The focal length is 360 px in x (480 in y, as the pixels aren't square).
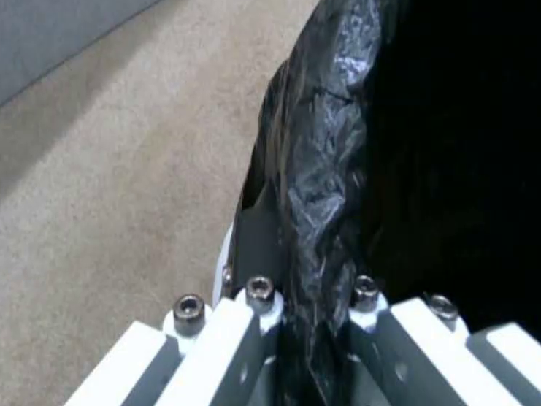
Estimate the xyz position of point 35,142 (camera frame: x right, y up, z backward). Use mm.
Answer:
(-341, 65, -501)

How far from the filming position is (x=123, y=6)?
0.607 meters

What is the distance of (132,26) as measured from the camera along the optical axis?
0.629 meters

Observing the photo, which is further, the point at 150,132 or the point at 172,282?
the point at 150,132

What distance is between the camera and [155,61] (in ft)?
1.978

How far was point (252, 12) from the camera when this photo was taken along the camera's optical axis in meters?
0.695

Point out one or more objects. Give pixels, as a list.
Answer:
- crinkled bag (321, 161)

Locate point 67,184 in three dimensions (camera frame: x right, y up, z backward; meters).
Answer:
(-0.281, 0.019, -0.482)

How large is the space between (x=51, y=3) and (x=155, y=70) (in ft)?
0.531

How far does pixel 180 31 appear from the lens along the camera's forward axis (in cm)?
64.3

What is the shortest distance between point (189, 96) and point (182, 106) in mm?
19

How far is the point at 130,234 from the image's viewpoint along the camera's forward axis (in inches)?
18.33

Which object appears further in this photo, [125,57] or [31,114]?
[125,57]

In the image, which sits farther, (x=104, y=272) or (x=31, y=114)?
(x=31, y=114)

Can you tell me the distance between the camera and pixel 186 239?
47.7 cm

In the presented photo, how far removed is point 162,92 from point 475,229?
0.486 m

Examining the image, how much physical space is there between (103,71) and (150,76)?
75mm

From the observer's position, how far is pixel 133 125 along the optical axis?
540 millimetres
